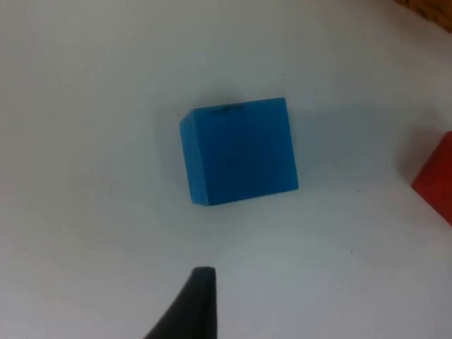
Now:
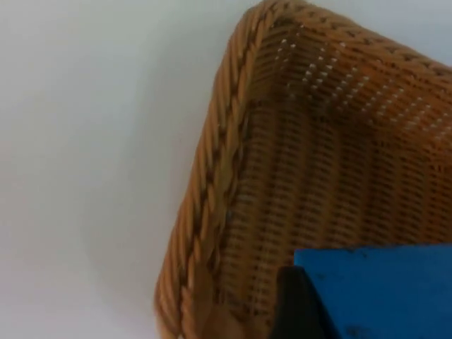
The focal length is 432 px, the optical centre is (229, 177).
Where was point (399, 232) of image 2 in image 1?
out of view
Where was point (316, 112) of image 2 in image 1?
out of view
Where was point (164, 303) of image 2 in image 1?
out of view
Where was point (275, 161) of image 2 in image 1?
out of view
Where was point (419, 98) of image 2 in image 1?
out of view
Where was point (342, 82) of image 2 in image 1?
out of view
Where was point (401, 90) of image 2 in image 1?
out of view
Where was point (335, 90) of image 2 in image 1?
out of view
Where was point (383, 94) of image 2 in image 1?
out of view
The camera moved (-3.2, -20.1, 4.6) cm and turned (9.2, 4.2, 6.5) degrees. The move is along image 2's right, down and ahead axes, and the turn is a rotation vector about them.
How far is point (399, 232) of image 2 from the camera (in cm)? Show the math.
Same point in image 1: out of view, so can't triangulate
Estimated depth ≈ 28.7 cm
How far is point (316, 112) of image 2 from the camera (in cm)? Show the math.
Same point in image 1: out of view, so can't triangulate
Estimated depth ≈ 28.6 cm
